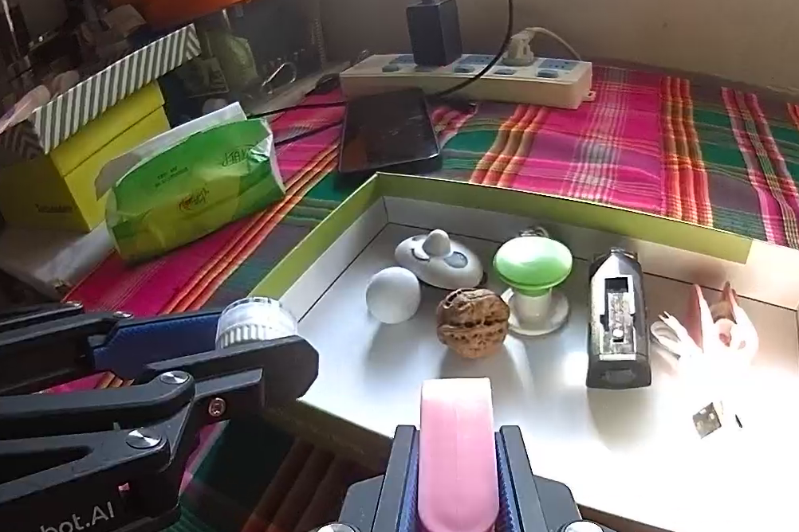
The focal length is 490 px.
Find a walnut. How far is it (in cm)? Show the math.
Pixel: (470, 317)
Edges: (438, 323), (507, 323)
Size in the image = 507 - 438 = 69 px
True size: about 2.8 cm
Depth = focal length * true size / size in the image = 490 * 2.8 / 69 = 19.9 cm
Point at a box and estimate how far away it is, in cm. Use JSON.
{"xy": [763, 489], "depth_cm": 14.9}
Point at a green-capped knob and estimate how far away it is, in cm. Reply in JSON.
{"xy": [533, 267], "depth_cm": 20.3}
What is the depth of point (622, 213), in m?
0.220
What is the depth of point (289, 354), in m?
0.134
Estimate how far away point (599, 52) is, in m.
0.495
